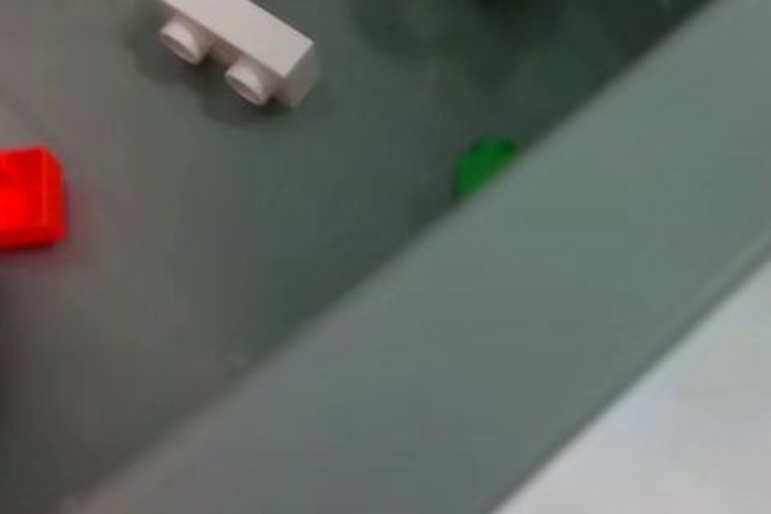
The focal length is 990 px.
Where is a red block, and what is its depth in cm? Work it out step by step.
Position in the image: (30, 202)
Edges: (33, 146), (33, 249)
Apparent size = 249 - 146 = 103 px
Real size ≈ 2.1 cm
Distance from the camera = focal length × real size / apparent size = 990 × 2.1 / 103 = 20.2 cm
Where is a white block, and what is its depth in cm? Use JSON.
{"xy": [234, 33], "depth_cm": 20.1}
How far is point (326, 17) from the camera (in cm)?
22.1
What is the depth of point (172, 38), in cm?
20.3
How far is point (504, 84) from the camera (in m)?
0.221
